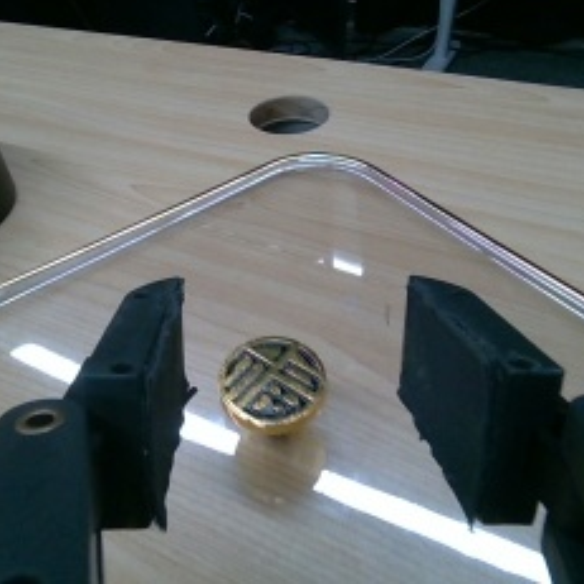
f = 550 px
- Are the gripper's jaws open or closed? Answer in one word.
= Open
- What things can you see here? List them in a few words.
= Gold and black knob, clear sheet, wooden desk with a round hole, black gripper jaws, cables
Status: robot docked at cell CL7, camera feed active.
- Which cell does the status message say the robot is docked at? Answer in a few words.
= Cell CL7
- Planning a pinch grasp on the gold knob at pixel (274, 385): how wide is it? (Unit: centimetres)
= 3.3
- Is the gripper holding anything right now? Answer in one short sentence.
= No, the gripper isn't holding anything.
